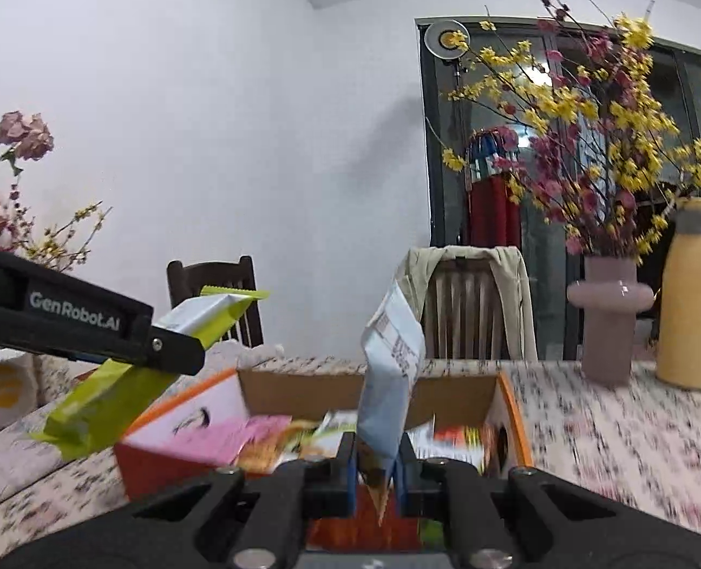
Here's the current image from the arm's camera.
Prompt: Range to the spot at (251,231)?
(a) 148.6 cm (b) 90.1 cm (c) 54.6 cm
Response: (a) 148.6 cm

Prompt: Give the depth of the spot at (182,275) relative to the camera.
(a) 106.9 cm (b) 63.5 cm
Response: (a) 106.9 cm

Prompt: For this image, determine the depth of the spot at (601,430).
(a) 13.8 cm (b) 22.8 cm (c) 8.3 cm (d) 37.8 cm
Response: (d) 37.8 cm

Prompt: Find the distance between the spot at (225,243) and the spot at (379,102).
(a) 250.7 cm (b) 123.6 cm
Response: (b) 123.6 cm

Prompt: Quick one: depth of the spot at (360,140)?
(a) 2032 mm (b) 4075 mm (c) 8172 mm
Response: (a) 2032 mm

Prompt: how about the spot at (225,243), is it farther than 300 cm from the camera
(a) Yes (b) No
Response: (b) No

